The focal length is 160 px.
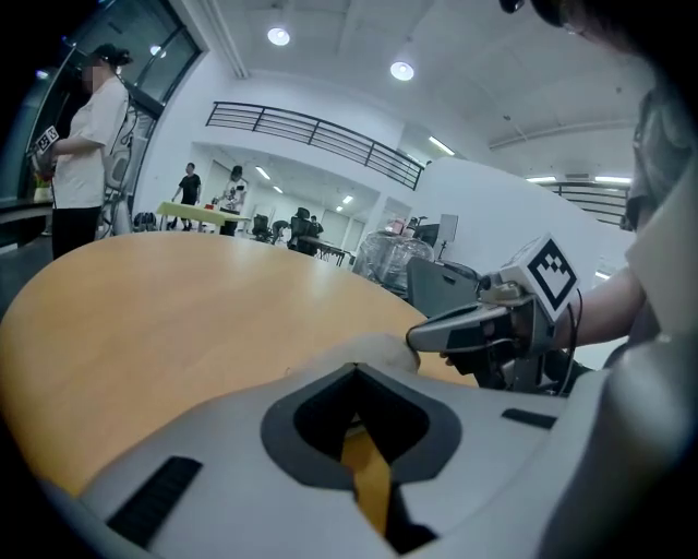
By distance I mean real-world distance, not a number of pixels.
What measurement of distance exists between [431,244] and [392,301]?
2.362 m

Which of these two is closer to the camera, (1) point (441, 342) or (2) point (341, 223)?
(1) point (441, 342)

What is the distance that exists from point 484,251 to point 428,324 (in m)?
2.530

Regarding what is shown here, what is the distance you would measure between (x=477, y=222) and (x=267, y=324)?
2.950 metres

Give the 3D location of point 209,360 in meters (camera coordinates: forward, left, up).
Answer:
(0.130, 0.147, -0.084)

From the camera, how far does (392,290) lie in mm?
1215

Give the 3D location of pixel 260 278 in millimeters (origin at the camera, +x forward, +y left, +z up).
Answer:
(375, 224, 4)

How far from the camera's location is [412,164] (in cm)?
378.6

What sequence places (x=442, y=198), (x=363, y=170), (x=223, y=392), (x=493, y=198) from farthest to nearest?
(x=363, y=170) → (x=442, y=198) → (x=493, y=198) → (x=223, y=392)

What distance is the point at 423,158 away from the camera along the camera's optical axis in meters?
4.568

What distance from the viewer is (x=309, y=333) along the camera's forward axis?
0.830 ft

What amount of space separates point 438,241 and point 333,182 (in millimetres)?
3340

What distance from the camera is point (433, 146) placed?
13.603 feet

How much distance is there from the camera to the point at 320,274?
24.14 inches

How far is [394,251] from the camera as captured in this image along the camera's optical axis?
4.170 ft

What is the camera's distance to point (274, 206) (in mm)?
6427

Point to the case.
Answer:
(377, 349)

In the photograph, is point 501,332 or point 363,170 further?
point 363,170
